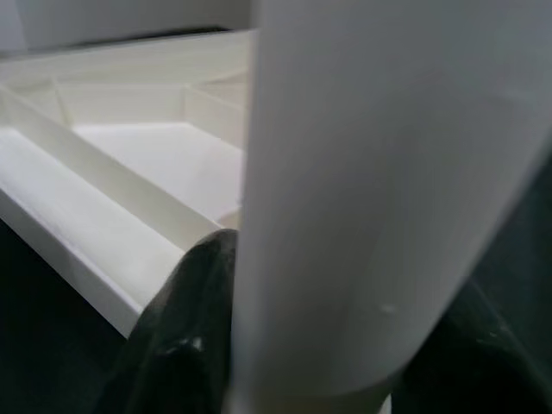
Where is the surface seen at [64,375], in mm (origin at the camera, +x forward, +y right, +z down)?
(119, -73, 60)

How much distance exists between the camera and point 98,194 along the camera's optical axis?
175 mm

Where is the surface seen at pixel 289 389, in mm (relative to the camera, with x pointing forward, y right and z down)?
(61, 2, 33)

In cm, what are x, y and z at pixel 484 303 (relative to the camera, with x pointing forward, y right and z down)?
(5.8, 3.5, 1.7)

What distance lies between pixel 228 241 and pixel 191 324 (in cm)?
1.9

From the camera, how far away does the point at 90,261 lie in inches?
5.15

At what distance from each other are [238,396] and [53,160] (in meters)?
0.187

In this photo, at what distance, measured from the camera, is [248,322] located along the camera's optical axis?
61mm

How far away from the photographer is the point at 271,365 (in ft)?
0.199

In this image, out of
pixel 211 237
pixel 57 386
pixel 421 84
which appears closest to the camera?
pixel 421 84

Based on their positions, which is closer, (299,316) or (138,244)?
(299,316)

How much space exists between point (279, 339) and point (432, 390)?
0.088 feet

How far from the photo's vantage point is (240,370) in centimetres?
6.4

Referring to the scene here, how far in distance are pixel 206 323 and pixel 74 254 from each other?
100 millimetres

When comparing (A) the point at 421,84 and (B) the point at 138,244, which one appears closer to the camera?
(A) the point at 421,84

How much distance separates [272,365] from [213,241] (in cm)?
2.6

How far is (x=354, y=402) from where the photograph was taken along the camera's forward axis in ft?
0.203

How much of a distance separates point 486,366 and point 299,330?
29 millimetres

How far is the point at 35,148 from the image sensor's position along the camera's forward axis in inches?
8.05

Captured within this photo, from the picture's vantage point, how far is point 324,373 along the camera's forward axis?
59mm

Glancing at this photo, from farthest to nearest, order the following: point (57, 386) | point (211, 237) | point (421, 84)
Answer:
point (57, 386) → point (211, 237) → point (421, 84)

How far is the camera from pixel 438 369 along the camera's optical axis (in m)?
0.057
